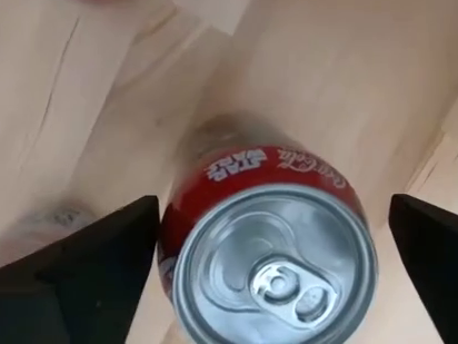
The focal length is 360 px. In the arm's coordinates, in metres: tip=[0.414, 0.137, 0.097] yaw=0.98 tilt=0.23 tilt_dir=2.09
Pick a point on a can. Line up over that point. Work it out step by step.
Can: at (268, 254)
Where the gripper would land: (280, 206)
Gap right in the picture ≈ -0.007 m
Gap up in the picture ≈ -0.007 m
Picture right, in the arm's axes = (cos(yaw), sin(yaw)) = (cos(0.98), sin(0.98)) = (0.557, 0.830)
Picture up, in the arm's axes = (-sin(yaw), cos(yaw)) = (-0.830, 0.557)
Move = gap right × picture right + gap up × picture up = -0.007 × (0.557, 0.830) + (-0.007) × (-0.830, 0.557) = (0.002, -0.010) m
New position = tip + move = (0.414, 0.137) + (0.002, -0.010) = (0.416, 0.127) m
Distance to move = √(0.002² + (-0.010)²) = 0.010 m
Already lined up (within 0.02 m)? 0.010 < 0.02, so yes
